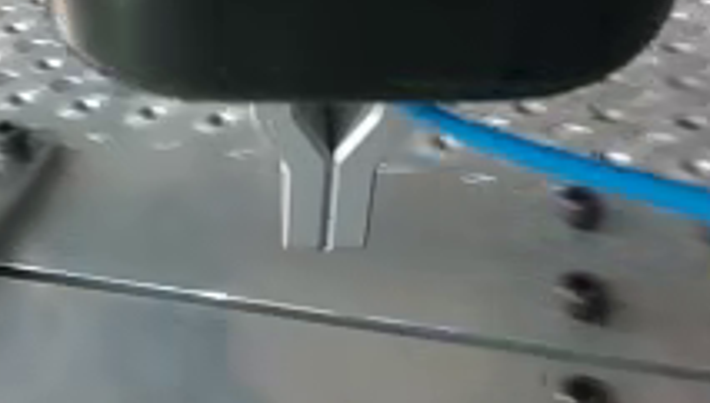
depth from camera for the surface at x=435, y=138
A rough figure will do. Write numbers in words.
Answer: Twenty-seven centimetres.
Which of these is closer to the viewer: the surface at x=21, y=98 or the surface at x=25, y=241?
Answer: The surface at x=25, y=241.
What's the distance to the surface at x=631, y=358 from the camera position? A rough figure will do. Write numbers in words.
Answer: Twenty centimetres.
